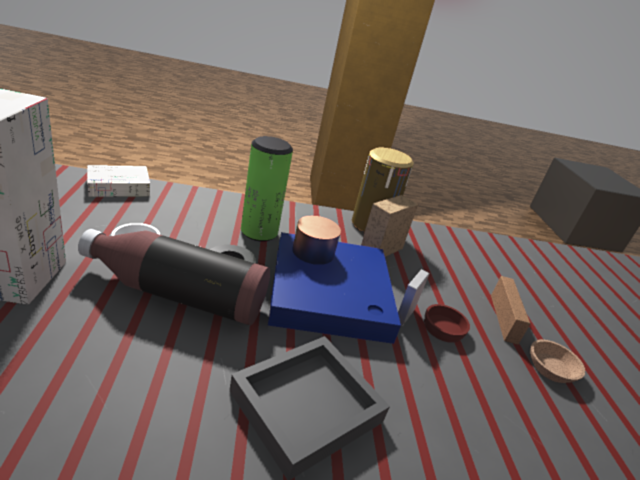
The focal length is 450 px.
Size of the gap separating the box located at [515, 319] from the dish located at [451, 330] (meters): 0.048 m
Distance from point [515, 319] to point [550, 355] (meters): 0.062 m
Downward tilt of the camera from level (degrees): 31 degrees
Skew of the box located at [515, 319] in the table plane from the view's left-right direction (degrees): 81 degrees
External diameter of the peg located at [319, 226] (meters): 0.054 m
